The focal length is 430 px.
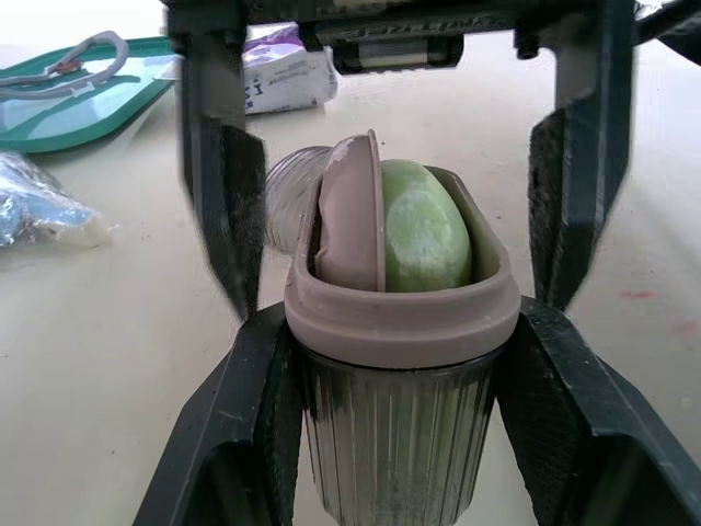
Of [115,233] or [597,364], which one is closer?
[597,364]

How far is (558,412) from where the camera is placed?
6.1 cm

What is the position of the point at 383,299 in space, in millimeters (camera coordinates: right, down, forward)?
(4, 5, 63)

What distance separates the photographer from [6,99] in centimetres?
38.4

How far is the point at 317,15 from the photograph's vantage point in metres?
0.099

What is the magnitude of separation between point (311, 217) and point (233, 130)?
1.51 inches

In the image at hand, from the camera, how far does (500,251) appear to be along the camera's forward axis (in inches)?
2.94

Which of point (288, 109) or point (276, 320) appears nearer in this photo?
point (276, 320)

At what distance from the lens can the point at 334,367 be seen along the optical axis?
69mm

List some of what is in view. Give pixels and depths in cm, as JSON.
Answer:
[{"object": "soap case", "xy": [395, 449], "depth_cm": 7.7}, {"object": "flat taupe panel", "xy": [352, 225], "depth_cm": 7.4}]

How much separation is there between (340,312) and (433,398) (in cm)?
2.1

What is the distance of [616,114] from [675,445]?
6.2cm

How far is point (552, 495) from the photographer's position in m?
0.064

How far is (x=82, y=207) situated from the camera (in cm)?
23.6

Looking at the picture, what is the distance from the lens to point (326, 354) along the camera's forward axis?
6.8 cm

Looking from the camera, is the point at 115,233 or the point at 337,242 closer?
the point at 337,242

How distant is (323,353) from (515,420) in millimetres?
39

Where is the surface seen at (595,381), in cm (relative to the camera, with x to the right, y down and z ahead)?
(3.5, 1.7, 6.2)
